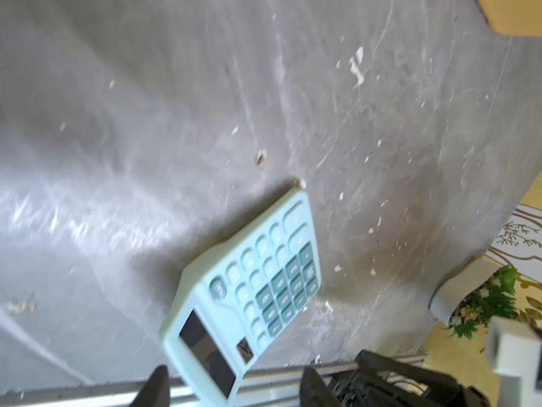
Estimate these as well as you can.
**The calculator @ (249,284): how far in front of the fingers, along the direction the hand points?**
108 mm.

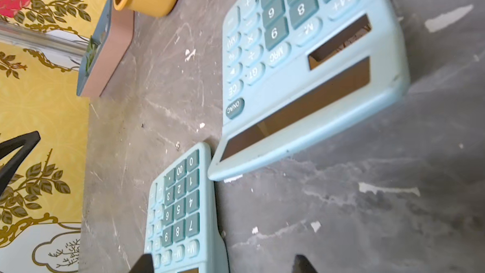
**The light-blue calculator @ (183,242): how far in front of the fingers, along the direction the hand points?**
82 mm.

